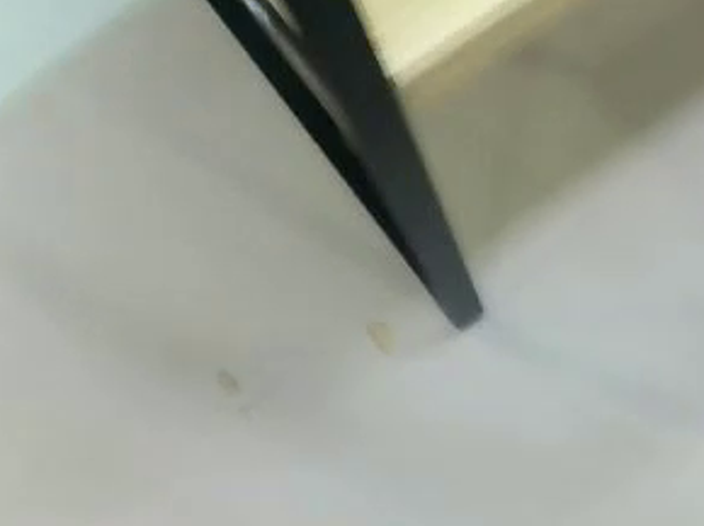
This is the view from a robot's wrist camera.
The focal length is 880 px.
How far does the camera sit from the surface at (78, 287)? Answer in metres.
about 0.346 m
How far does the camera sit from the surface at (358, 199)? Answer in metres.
about 0.331 m
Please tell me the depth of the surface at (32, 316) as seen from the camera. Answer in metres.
about 0.347 m
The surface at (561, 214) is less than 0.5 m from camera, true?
yep
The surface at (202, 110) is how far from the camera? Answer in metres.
about 0.357 m
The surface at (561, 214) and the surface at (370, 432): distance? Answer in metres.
about 0.105 m
